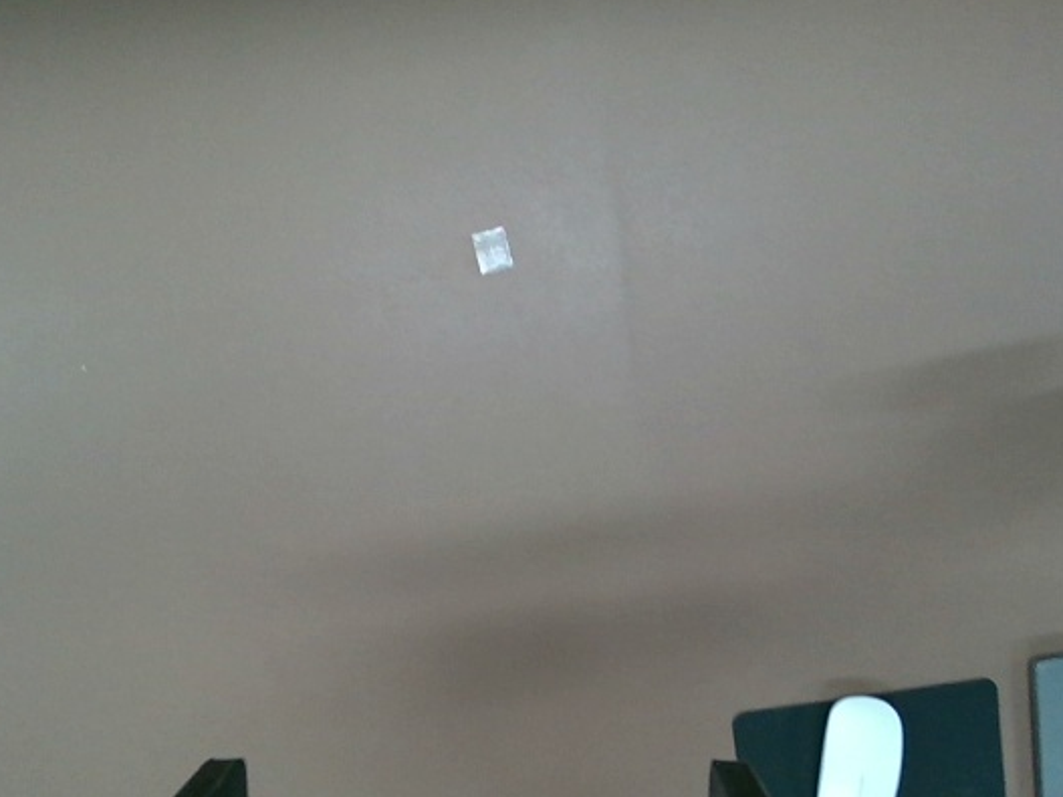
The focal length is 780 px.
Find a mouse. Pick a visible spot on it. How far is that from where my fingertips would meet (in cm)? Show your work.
Where the fingertips would meet: pixel (479, 778), depth ≈ 16.4 cm
Mouse: pixel (860, 767), depth ≈ 60.4 cm
Forward = object depth − fingertip depth = 60.4 − 16.4 = 44.0 cm
Right of the fingertips ≈ 26.8 cm
Down from the fingertips ≈ 15.9 cm
Straight-line distance = √(forward² + right² + down²) = √(44.0² + 26.8² + 15.9²) = 53.9 cm
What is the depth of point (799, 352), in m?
0.572
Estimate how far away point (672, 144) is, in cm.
55.1
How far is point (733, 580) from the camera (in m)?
0.602
